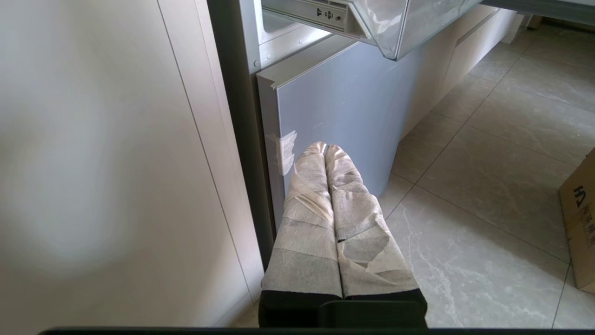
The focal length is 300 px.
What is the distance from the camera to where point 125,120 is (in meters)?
0.375

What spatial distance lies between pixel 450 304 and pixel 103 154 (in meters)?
1.069

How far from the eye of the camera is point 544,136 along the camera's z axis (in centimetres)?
156.0

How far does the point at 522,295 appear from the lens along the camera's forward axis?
1.001 metres

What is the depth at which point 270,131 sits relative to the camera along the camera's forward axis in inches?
20.59

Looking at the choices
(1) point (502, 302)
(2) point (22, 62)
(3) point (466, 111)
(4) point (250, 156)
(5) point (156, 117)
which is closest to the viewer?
(2) point (22, 62)

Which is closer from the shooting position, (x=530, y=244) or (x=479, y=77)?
(x=530, y=244)

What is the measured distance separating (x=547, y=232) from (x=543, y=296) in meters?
0.290

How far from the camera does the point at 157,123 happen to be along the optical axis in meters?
0.410

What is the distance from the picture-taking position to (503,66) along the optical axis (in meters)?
2.099

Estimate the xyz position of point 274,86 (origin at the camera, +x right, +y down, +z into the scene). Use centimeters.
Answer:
(-3.6, -12.7, 45.0)

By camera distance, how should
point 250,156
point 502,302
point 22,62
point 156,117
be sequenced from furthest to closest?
point 502,302 > point 250,156 > point 156,117 > point 22,62

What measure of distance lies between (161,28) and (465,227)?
1.240 meters

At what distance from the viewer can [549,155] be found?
1460mm

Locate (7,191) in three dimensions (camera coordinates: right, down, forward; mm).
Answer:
(-307, 21, 316)

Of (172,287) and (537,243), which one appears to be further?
(537,243)

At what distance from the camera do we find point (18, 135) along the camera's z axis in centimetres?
29.9

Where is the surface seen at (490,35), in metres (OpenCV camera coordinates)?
(1.274, -0.909, 1.989)

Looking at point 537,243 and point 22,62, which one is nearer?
point 22,62

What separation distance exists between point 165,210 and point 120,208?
0.079 m

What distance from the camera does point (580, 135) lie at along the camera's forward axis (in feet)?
5.093

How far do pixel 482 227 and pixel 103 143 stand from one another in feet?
4.253

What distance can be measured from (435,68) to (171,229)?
4.398 ft
